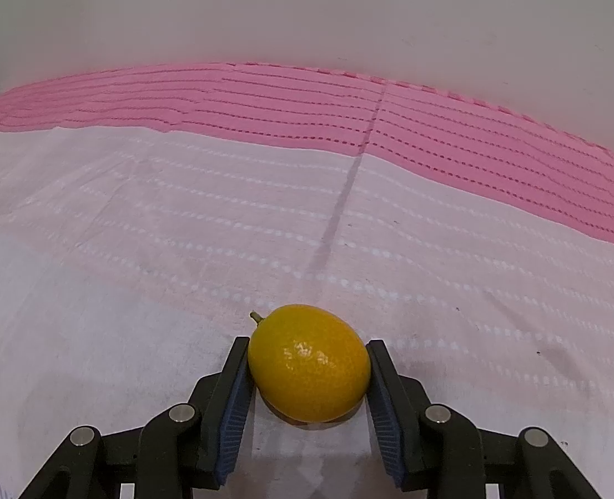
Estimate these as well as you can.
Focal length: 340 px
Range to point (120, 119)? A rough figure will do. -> 25 centimeters
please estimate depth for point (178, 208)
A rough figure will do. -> 18 centimeters
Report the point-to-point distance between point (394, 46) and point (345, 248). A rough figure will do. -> 23 centimeters
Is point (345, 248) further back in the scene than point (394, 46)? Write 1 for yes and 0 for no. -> 0
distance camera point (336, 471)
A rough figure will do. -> 9 centimeters
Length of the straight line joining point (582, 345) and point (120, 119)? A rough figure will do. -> 36 centimeters
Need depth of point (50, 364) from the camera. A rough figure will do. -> 11 centimeters
